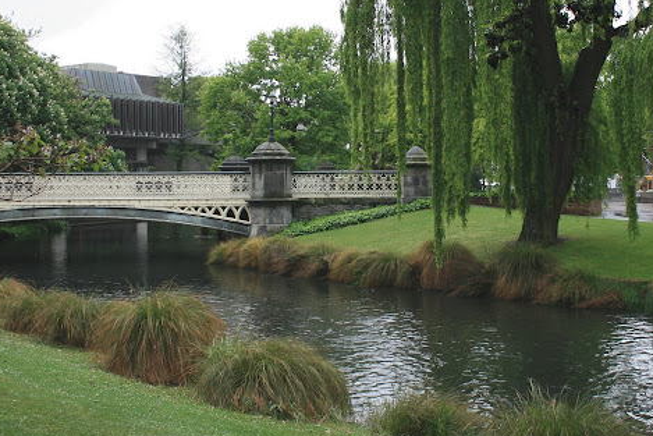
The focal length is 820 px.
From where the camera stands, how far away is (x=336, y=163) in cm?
4353

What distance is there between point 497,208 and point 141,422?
2371 cm

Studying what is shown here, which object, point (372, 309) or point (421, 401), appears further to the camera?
point (372, 309)

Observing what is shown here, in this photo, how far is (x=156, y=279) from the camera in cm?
2527

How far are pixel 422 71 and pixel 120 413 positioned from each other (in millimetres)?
11038

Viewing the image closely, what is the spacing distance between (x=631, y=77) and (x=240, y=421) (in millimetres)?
10786

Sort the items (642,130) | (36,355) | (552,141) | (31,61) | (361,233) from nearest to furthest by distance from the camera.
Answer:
(36,355) → (642,130) → (552,141) → (361,233) → (31,61)

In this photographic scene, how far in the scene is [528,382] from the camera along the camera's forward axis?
36.9ft

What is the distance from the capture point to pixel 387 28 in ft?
57.6

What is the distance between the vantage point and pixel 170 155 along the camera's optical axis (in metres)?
61.5

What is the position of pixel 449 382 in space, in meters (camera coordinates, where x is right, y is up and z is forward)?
(1.70, -2.27, 11.43)

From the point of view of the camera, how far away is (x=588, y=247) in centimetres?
1957

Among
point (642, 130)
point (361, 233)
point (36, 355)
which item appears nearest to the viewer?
point (36, 355)

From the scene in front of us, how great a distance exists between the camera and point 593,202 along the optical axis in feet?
89.9

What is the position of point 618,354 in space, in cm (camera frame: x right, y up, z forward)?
(458, -214, 1277)

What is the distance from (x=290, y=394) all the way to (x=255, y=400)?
0.37 metres

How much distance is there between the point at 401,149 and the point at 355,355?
563cm

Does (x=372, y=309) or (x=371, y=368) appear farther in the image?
(x=372, y=309)

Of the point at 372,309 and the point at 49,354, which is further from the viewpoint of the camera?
the point at 372,309

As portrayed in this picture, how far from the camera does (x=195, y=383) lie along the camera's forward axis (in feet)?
31.6

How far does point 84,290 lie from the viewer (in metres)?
22.3

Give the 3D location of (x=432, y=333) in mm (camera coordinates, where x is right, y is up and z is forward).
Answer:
(1928, -2094, 14979)

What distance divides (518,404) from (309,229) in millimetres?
18788
